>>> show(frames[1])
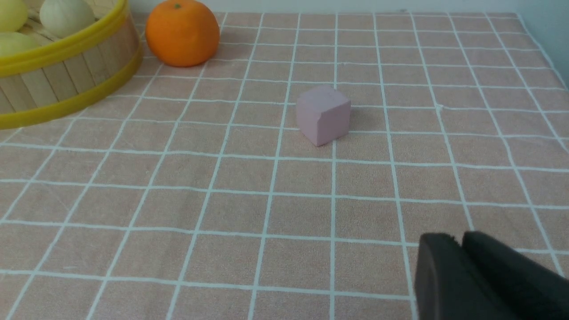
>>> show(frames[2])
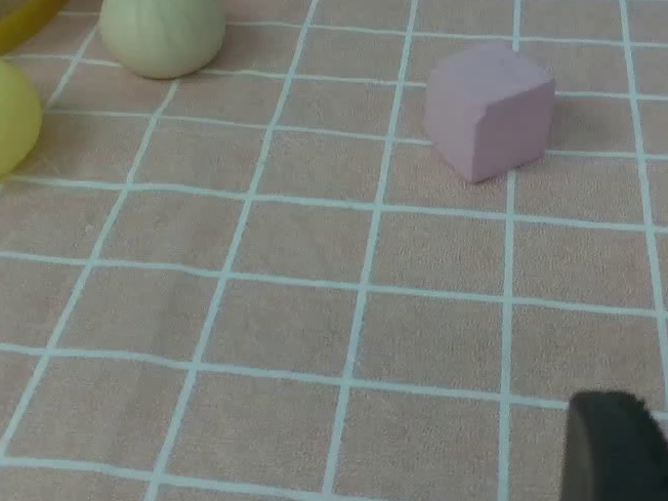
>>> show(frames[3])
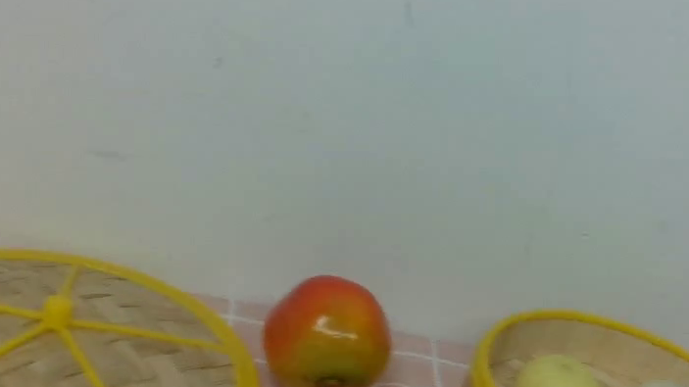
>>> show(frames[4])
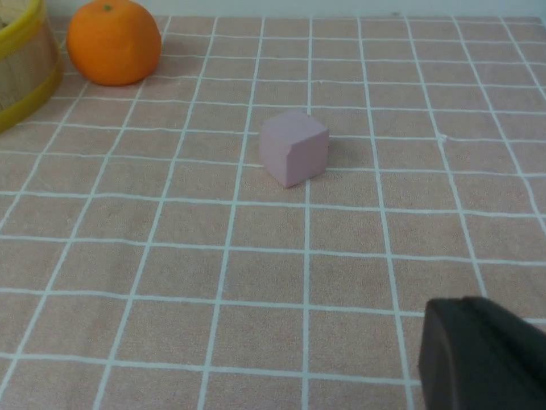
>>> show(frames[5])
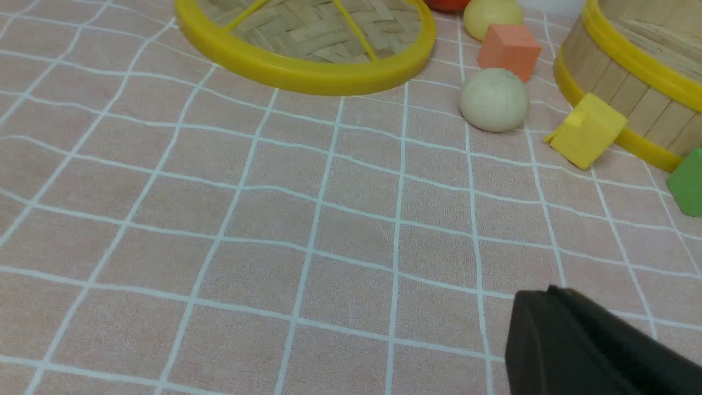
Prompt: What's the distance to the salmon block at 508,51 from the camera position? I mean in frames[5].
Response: roughly 15.9 in

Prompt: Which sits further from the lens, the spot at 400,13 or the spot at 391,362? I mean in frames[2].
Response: the spot at 400,13

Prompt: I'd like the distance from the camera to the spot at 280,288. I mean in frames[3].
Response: roughly 24.6 in

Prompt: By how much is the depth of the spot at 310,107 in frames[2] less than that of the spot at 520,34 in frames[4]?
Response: 4.3 in

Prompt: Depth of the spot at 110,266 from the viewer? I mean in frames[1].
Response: roughly 10.8 in

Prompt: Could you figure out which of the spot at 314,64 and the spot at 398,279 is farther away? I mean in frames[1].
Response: the spot at 314,64

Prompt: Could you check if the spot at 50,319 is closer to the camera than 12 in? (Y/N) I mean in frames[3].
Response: N

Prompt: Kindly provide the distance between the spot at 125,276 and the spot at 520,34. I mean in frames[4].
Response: roughly 16.8 in

